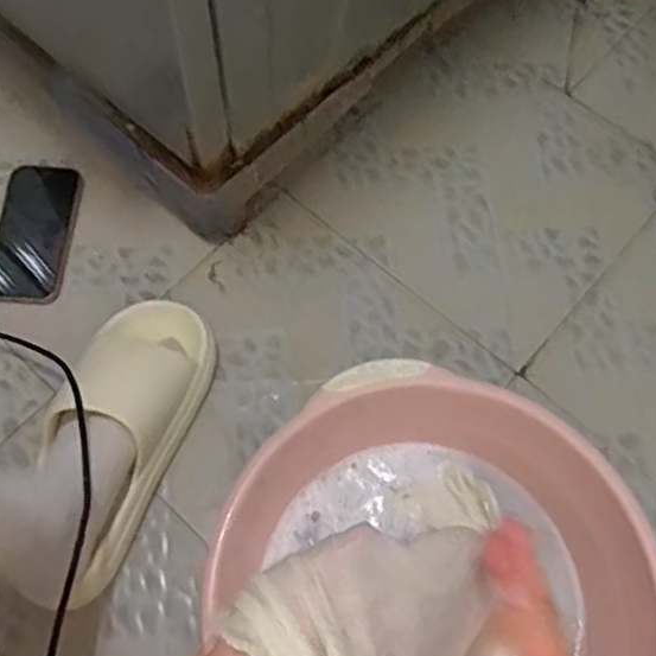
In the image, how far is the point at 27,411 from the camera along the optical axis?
652 mm

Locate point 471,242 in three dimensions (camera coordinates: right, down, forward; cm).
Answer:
(14.2, -8.5, 72.9)

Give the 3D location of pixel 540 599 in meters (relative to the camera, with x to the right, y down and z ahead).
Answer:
(0.097, 0.124, 0.337)

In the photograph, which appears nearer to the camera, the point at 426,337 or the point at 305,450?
the point at 305,450

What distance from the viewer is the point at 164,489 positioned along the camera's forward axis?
0.630 meters

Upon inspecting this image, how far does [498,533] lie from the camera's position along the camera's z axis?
1.220 feet

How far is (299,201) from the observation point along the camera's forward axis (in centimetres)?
74.1

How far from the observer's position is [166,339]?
645mm

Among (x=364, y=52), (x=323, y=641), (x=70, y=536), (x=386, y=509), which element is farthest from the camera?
(x=364, y=52)

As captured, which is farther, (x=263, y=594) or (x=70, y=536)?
(x=70, y=536)

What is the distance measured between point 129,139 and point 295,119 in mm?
158

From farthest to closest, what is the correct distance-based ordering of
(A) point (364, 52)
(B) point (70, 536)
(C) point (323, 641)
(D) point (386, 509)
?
(A) point (364, 52)
(D) point (386, 509)
(B) point (70, 536)
(C) point (323, 641)

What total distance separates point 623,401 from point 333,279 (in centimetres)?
29.1

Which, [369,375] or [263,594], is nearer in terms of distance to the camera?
[263,594]

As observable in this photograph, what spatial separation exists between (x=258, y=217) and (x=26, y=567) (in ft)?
1.266

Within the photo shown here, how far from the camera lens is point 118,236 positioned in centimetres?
71.5

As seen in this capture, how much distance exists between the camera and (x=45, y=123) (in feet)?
2.492

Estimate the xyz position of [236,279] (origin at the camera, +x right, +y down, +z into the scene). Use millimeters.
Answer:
(-90, -48, 717)

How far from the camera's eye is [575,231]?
0.729 meters

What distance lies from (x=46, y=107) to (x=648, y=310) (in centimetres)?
63.7

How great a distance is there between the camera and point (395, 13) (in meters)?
0.678

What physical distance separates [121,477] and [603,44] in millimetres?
686
